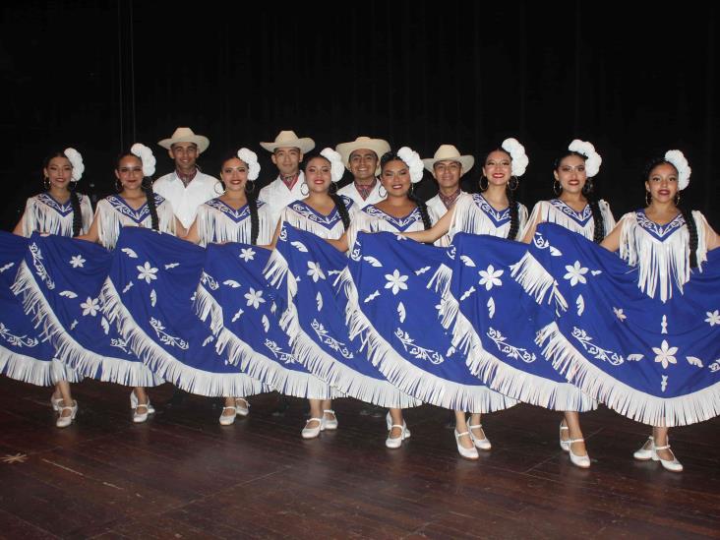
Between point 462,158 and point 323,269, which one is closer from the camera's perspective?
point 323,269

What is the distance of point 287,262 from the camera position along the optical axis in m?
3.30

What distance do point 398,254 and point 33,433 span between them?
6.52ft

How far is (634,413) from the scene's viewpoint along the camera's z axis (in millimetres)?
2855

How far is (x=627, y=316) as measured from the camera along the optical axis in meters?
2.87

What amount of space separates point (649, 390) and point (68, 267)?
9.23ft

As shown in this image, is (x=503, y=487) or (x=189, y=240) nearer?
(x=503, y=487)

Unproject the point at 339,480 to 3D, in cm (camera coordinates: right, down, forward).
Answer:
(-8, 81, 277)

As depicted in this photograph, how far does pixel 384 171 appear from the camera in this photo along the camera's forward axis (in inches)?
133

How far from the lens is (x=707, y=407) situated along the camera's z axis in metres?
2.83

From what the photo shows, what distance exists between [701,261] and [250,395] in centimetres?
235

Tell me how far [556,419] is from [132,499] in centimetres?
209

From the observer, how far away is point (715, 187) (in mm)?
3984

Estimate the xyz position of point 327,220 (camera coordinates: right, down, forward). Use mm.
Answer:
(-161, -240, 3502)

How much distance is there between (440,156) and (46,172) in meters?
2.12

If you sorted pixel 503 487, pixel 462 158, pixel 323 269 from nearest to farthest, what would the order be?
pixel 503 487
pixel 323 269
pixel 462 158

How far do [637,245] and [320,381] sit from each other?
1518mm

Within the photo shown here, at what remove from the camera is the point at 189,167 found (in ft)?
14.7

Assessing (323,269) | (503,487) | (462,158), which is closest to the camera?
(503,487)

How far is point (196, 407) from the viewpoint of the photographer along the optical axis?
3.93 m

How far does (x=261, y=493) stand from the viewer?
8.66 feet

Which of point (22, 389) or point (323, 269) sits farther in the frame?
point (22, 389)

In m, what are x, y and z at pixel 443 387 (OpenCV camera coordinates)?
(0.35, 0.49, 3.03)
